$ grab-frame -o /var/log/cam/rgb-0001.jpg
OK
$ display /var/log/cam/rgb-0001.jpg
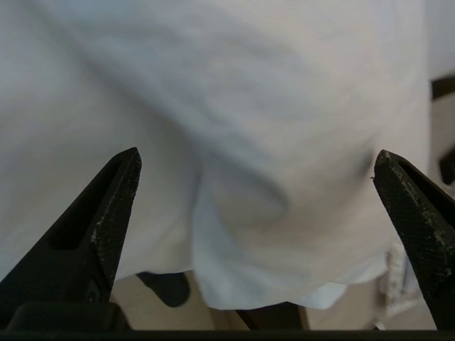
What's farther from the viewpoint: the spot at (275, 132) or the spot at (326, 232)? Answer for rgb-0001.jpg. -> the spot at (326, 232)
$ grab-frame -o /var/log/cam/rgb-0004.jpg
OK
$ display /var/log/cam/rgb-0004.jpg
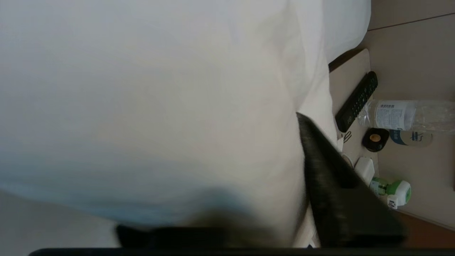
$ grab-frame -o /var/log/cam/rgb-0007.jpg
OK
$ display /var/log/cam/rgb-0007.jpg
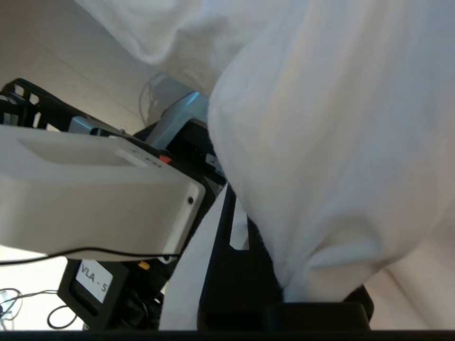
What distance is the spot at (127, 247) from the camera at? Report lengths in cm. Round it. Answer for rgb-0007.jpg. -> 41 cm
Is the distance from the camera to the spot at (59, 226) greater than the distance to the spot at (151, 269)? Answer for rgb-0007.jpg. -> no
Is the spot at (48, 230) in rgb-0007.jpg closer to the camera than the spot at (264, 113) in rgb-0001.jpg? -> no
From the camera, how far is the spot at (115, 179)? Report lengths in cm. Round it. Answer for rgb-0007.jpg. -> 37 cm
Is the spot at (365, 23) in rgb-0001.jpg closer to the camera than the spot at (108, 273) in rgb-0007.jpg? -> yes
